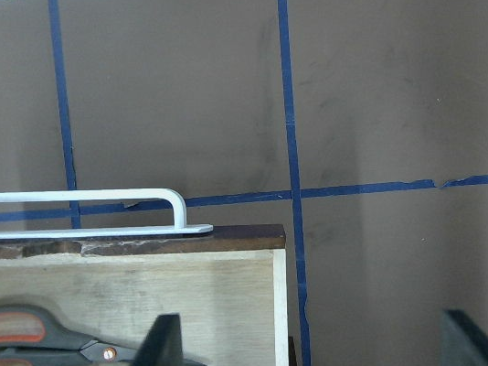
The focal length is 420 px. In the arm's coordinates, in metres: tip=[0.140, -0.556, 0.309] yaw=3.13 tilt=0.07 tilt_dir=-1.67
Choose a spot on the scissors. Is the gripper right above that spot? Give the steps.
Scissors: at (35, 345)
Spot straight below the gripper: (286, 209)
Gap right in the picture ≈ -0.211 m
Gap up in the picture ≈ -0.090 m
Picture right, in the arm's axes = (cos(yaw), sin(yaw)) = (cos(3.13), sin(3.13)) = (-1.000, 0.012)
Picture up, in the arm's axes = (-sin(yaw), cos(yaw)) = (-0.012, -1.000)
Move = gap right * picture right + gap up * picture up = -0.211 * (-1.000, 0.012) + (-0.090) * (-0.012, -1.000) = (0.212, 0.087) m
Goal = tip + move = (0.140, -0.556) + (0.212, 0.087) = (0.352, -0.469) m
Distance to move = sqrt(0.212^2 + 0.087^2) = 0.229 m
Lined up (within 0.02 m)? 0.229 >= 0.02, so no
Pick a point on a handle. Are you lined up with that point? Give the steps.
Handle: at (13, 325)
Spot straight below the gripper: (286, 209)
Gap right in the picture ≈ -0.228 m
Gap up in the picture ≈ -0.073 m
Picture right, in the arm's axes = (cos(yaw), sin(yaw)) = (cos(3.13), sin(3.13)) = (-1.000, 0.012)
Picture up, in the arm's axes = (-sin(yaw), cos(yaw)) = (-0.012, -1.000)
Move = gap right * picture right + gap up * picture up = -0.228 * (-1.000, 0.012) + (-0.073) * (-0.012, -1.000) = (0.229, 0.070) m
Goal = tip + move = (0.140, -0.556) + (0.229, 0.070) = (0.369, -0.486) m
Distance to move = sqrt(0.229^2 + 0.070^2) = 0.239 m
Lined up (within 0.02 m)? 0.239 >= 0.02, so no
